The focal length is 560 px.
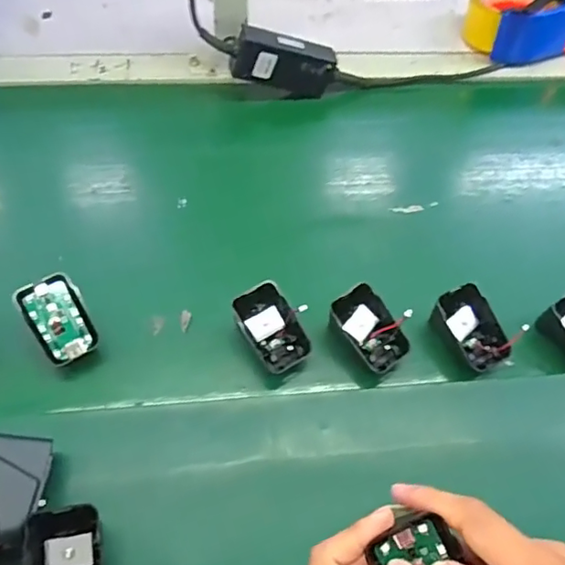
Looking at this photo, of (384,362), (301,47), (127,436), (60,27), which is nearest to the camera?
(127,436)

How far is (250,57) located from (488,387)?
41.2 centimetres

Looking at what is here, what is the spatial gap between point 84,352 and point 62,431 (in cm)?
6.1

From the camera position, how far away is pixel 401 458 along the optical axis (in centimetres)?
41.2

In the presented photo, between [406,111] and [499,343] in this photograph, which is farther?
[406,111]

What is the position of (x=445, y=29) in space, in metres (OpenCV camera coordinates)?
(0.223, -0.346, 0.764)

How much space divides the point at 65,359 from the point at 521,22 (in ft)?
2.08

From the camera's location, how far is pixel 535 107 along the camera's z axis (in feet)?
2.48

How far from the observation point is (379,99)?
0.69 meters

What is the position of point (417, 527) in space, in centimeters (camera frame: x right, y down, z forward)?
(6.8, 12.3, 28.1)

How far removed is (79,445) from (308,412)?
169 mm

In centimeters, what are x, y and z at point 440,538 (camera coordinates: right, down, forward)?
(7.9, 12.9, 28.1)

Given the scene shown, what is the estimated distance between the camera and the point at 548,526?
0.39 metres

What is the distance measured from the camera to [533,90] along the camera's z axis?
0.75 metres

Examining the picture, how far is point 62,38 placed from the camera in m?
0.70

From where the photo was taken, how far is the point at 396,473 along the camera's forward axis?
0.41 m

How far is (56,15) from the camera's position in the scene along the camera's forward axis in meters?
0.73

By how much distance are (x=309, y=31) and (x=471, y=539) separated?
65.9cm

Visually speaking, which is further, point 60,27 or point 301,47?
point 60,27

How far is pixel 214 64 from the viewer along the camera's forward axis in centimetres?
67.4

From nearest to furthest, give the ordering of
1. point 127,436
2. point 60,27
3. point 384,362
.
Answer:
point 127,436 → point 384,362 → point 60,27

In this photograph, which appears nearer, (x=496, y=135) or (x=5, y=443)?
(x=5, y=443)

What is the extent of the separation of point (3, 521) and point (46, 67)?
1.727ft
